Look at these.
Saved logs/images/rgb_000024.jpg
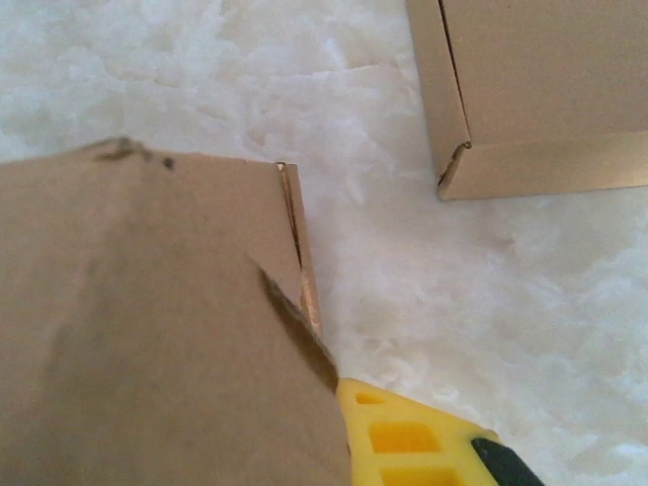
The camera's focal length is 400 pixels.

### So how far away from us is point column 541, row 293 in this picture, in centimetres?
21 centimeters

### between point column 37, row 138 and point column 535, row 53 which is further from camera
point column 37, row 138

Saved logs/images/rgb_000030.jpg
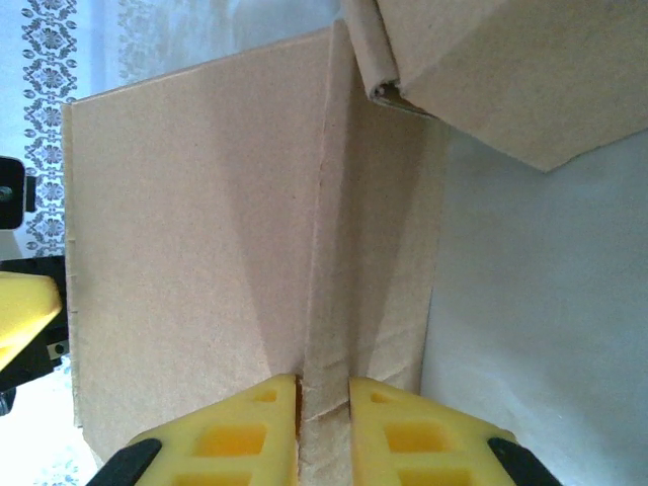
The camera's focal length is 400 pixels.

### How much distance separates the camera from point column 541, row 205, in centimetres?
9 centimeters

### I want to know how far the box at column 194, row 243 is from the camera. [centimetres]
12 centimeters

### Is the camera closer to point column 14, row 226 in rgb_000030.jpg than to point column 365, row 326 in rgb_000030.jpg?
no

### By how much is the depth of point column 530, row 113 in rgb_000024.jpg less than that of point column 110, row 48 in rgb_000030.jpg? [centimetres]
38 centimeters

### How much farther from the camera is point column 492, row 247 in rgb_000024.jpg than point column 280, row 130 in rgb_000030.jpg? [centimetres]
13 centimeters

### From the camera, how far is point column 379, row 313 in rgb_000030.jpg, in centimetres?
10 centimeters

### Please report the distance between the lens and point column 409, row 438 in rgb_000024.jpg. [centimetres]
7 centimeters

